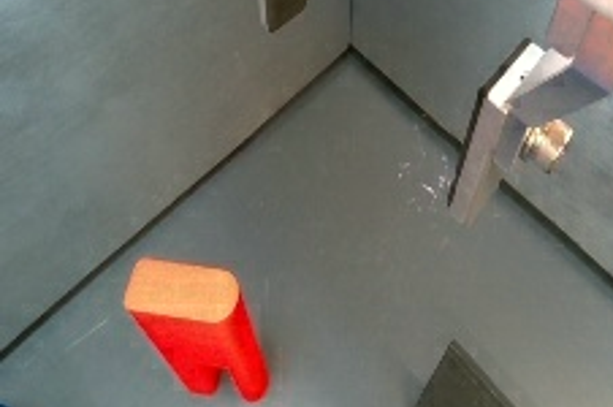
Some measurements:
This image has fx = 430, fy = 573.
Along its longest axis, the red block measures 98 millimeters.
